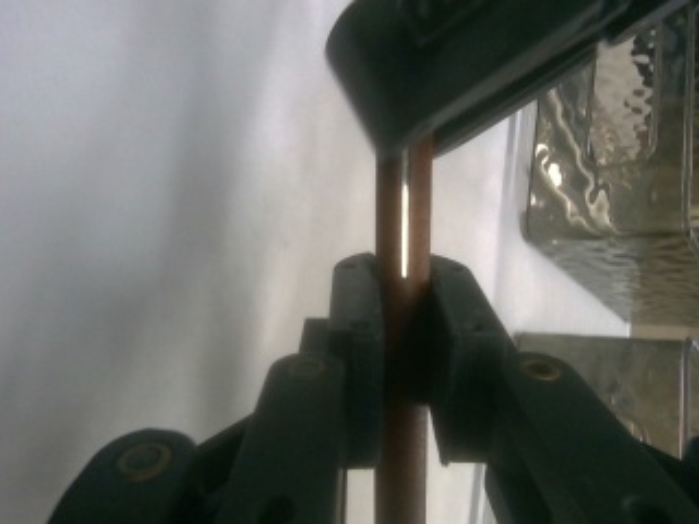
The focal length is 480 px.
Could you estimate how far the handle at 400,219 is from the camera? 8.6 cm
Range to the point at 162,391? 10.8 cm
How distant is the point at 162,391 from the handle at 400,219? 6.7 cm
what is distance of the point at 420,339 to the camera 8.8 cm
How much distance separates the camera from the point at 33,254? 9.0 cm
